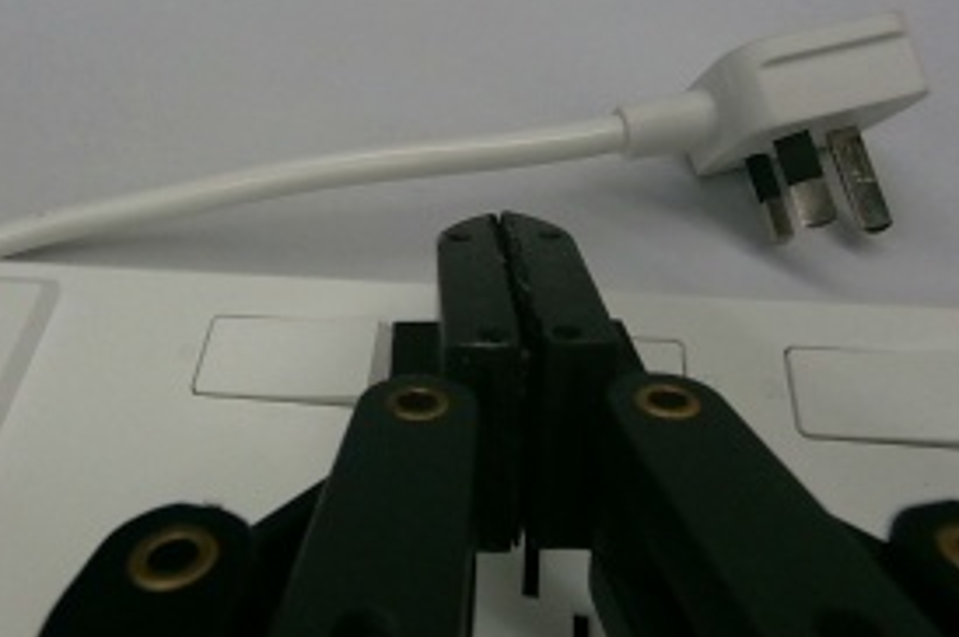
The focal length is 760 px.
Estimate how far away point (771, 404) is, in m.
0.105
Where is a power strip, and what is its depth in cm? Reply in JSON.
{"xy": [61, 397], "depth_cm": 11.6}
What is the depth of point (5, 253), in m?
0.158
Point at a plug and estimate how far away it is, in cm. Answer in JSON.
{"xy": [785, 99], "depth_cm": 13.0}
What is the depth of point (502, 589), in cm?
8.0
